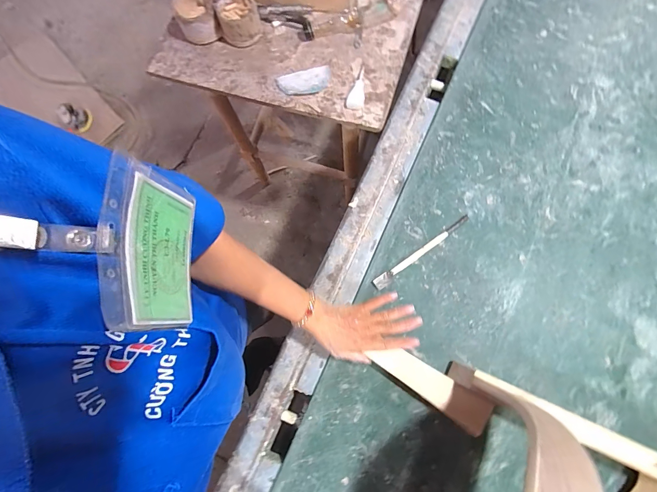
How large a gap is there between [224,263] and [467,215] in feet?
1.370

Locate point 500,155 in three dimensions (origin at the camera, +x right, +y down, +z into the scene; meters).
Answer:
(0.324, -0.168, 0.603)

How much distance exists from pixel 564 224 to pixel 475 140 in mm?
223

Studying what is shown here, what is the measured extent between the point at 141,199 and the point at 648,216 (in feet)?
2.510

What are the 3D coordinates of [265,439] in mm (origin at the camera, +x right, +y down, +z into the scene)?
(-99, 309, 512)

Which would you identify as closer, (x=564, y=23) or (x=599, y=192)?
(x=599, y=192)

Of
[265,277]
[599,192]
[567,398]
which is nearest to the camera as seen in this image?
[265,277]

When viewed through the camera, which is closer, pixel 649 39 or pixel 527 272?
pixel 527 272

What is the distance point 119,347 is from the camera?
18.1 cm

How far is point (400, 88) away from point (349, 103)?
114 mm

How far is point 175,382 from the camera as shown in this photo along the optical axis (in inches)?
8.40

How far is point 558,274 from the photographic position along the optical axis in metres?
0.542

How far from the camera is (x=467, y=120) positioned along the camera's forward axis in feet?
2.059

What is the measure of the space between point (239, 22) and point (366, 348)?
670 millimetres

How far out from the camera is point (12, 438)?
0.120 m

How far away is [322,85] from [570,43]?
1.674ft

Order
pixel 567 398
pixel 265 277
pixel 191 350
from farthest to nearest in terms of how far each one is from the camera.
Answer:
pixel 567 398 → pixel 265 277 → pixel 191 350

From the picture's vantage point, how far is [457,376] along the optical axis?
1.587 feet

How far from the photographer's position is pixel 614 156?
0.590 meters

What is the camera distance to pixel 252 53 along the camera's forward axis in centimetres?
74.3

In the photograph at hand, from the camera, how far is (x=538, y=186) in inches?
22.88

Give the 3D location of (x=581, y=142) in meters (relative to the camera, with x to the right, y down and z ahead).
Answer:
(0.478, -0.193, 0.599)
